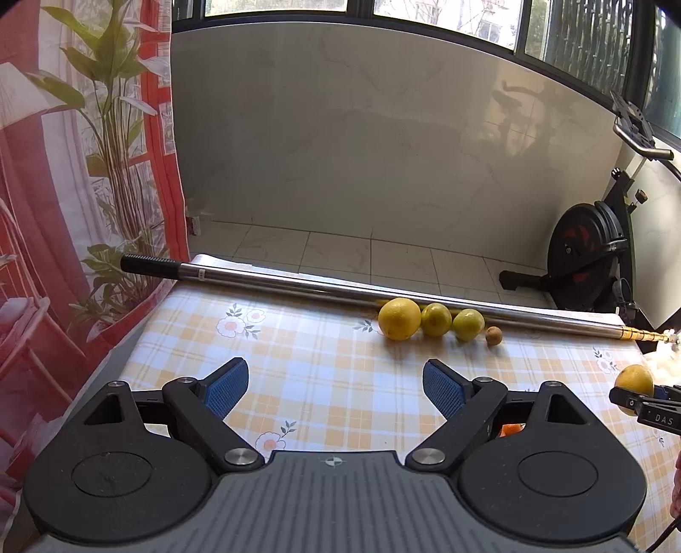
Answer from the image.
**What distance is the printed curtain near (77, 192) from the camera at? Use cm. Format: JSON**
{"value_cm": 47.4}

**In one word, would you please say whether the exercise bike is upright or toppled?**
Upright.

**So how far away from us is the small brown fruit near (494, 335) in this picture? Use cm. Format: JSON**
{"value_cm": 42.3}

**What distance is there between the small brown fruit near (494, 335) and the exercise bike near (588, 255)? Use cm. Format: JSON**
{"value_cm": 99.5}

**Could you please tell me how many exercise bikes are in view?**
Just one.

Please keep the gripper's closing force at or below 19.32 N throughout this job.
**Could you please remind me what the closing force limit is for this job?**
The closing force limit is 19.32 N.

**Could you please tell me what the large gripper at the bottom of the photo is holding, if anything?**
The gripper isn't holding anything, as its jaws are apart with nothing between them.

